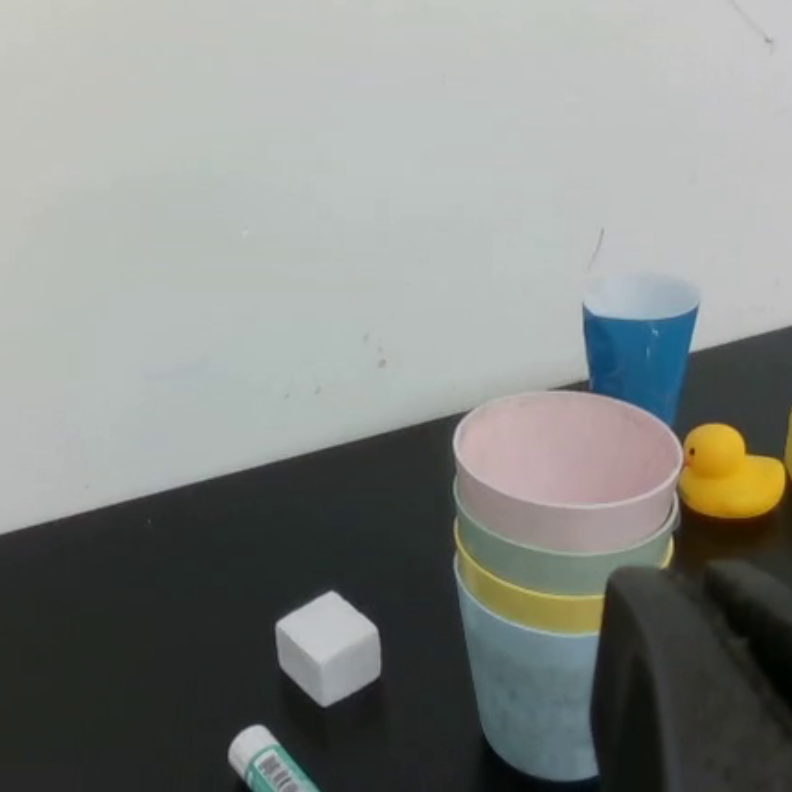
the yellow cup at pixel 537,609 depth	403 mm
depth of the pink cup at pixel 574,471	442 mm
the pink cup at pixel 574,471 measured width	75 mm
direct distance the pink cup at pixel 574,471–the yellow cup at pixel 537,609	65 mm
